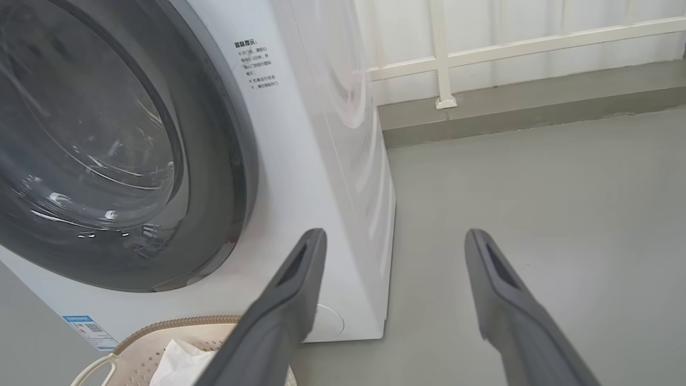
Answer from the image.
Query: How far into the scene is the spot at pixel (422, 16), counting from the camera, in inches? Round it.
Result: 47
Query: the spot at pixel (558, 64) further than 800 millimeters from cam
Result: Yes.
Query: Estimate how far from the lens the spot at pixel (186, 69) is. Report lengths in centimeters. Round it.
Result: 35
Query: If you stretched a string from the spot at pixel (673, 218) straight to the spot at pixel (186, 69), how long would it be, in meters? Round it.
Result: 0.90
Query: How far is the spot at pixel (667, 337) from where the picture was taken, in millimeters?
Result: 458
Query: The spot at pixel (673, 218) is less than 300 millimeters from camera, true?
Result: No.
